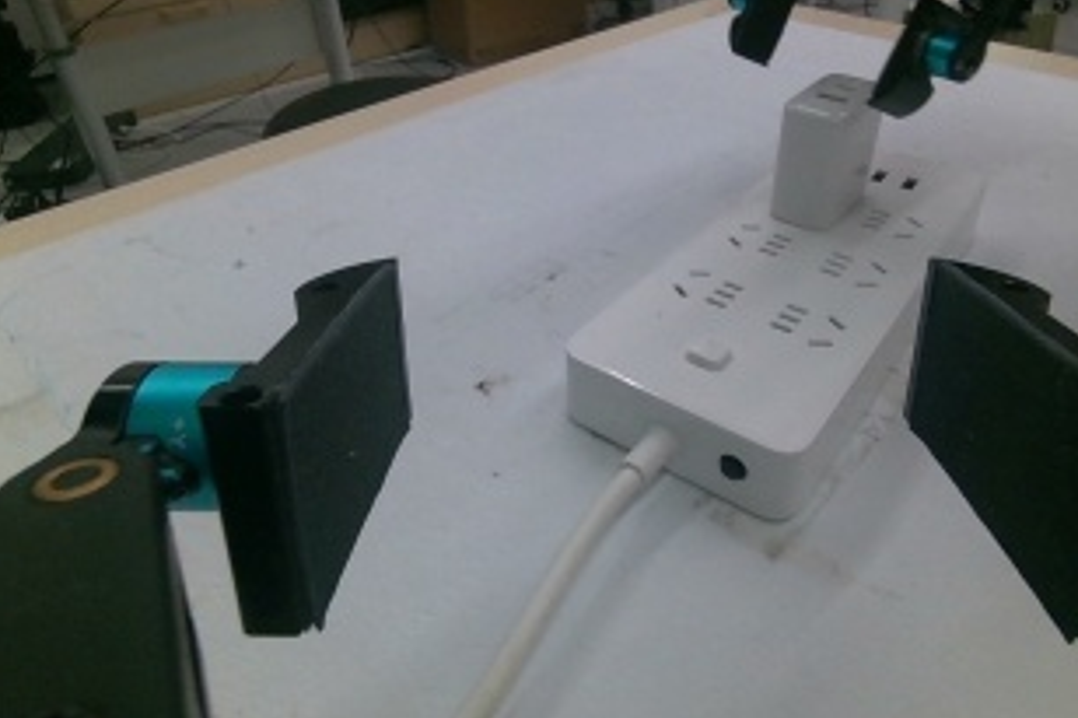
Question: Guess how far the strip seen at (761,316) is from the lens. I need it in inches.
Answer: 10.4 inches

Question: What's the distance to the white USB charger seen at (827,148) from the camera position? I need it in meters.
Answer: 0.292 meters

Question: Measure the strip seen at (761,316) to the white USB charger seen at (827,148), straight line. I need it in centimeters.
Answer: 7.6 centimeters

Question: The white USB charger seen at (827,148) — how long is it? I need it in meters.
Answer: 0.064 meters

